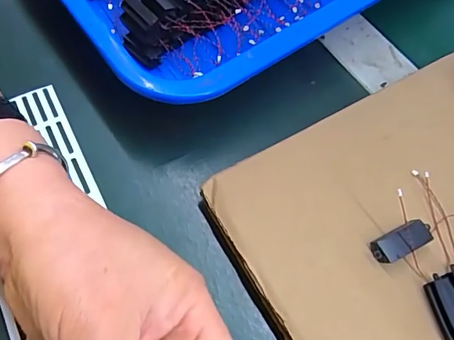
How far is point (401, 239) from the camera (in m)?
0.22
